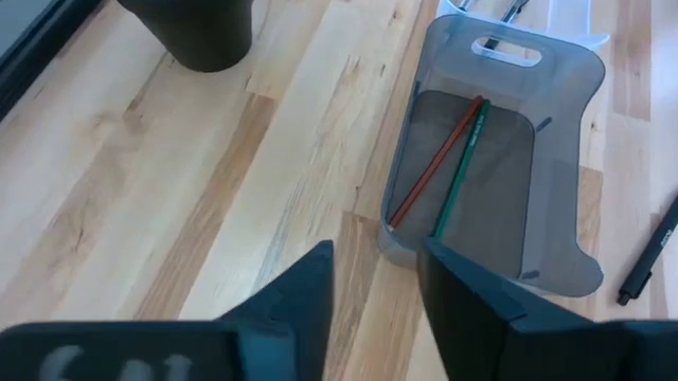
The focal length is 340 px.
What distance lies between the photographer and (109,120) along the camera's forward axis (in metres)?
0.314

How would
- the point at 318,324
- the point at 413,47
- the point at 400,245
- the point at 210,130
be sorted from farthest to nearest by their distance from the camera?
1. the point at 413,47
2. the point at 210,130
3. the point at 400,245
4. the point at 318,324

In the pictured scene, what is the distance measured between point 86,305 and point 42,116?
0.184m

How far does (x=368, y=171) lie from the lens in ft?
1.013

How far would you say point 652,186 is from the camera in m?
0.318

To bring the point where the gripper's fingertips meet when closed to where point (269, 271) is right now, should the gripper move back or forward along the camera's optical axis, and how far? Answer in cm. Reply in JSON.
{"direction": "forward", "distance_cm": 16.4}

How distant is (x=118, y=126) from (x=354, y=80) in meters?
0.226

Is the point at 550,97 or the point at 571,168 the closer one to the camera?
the point at 571,168

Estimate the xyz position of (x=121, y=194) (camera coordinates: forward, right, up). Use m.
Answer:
(0.290, -0.188, 0.000)

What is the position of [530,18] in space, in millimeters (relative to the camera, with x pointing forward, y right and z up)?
(386, 213, 200)

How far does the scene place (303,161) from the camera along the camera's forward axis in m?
0.309

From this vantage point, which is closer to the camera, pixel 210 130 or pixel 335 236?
pixel 335 236

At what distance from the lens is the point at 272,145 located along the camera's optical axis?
313 mm

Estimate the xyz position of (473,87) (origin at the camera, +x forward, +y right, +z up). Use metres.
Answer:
(0.327, 0.125, 0.102)

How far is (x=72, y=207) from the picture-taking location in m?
0.283

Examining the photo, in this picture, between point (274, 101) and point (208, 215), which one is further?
point (274, 101)

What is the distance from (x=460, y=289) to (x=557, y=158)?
265 millimetres

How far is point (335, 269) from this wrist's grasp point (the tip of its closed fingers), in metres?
0.173

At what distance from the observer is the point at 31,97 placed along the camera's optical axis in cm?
31.9

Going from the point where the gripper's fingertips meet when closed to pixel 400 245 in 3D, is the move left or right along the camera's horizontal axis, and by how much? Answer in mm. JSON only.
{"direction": "right", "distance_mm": 33}

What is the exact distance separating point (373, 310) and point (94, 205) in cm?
24.6

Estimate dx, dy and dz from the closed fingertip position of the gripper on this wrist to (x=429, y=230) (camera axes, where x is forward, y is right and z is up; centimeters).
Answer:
(17.9, 6.3, -1.1)

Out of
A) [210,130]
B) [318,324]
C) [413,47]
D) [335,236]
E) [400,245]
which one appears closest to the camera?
[318,324]

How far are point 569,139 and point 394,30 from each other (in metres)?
0.208

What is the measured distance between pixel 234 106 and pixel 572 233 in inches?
11.79

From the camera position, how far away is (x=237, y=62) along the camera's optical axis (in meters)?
0.344

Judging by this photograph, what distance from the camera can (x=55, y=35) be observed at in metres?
0.335
